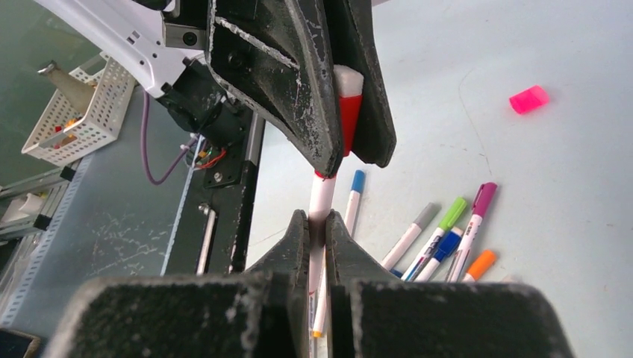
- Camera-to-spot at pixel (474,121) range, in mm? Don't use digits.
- Three hundred eighty-three millimetres.
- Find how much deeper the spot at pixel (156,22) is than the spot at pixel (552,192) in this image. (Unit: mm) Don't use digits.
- Ninety-two millimetres.
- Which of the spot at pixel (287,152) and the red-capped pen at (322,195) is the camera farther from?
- The spot at pixel (287,152).
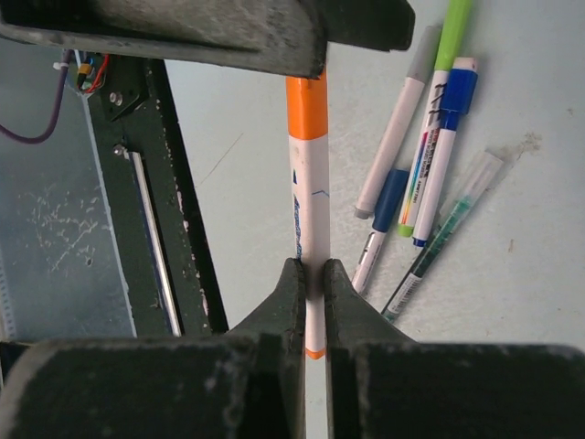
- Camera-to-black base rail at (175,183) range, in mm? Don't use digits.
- Three hundred eighty-four millimetres.
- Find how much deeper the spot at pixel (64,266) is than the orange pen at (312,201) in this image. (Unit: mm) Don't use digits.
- Four hundred two millimetres.
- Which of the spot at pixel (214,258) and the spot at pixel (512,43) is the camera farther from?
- The spot at pixel (214,258).
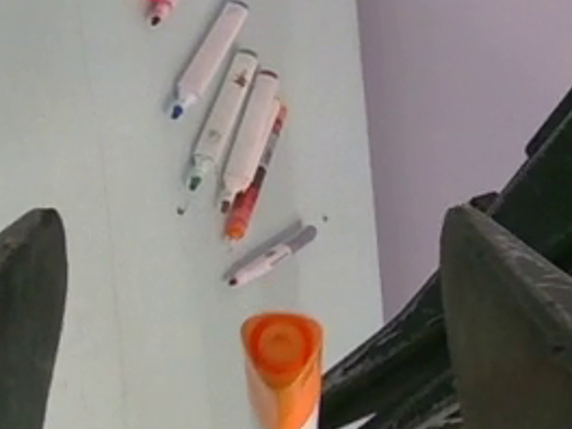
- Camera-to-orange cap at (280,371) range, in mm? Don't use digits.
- One hundred fifty-one millimetres.
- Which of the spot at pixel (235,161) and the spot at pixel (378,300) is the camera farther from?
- The spot at pixel (378,300).
